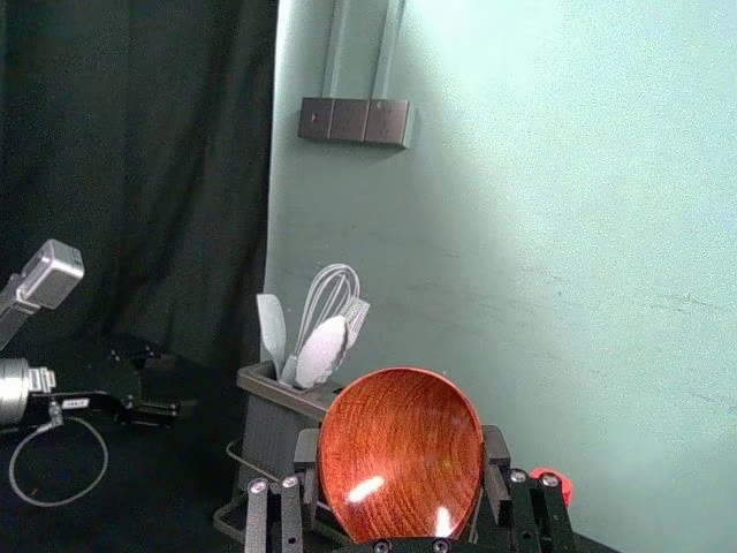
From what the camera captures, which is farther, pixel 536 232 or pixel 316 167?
pixel 316 167

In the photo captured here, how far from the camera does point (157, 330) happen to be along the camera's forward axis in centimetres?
100.8

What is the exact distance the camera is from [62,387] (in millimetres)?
427

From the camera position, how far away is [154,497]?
47.0cm

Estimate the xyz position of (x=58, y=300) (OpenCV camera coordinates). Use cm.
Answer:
(-24.8, 1.8, 36.1)

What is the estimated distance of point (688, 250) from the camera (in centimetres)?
72.0

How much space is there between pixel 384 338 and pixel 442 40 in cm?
61.9

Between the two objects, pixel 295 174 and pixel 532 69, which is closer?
pixel 532 69

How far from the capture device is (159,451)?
55.0 centimetres

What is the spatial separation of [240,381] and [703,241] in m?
0.727

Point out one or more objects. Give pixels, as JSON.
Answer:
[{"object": "bowl", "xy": [400, 462]}]

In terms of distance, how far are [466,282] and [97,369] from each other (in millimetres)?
648

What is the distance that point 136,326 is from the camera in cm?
97.4

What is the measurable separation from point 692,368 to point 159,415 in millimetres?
784

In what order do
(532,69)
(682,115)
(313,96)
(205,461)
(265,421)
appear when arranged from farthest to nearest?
(313,96), (532,69), (682,115), (205,461), (265,421)

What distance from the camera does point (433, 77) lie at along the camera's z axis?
2.969ft

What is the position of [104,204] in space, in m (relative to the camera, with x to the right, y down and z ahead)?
(-0.493, -0.137, 0.842)

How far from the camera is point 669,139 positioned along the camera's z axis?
72.2cm
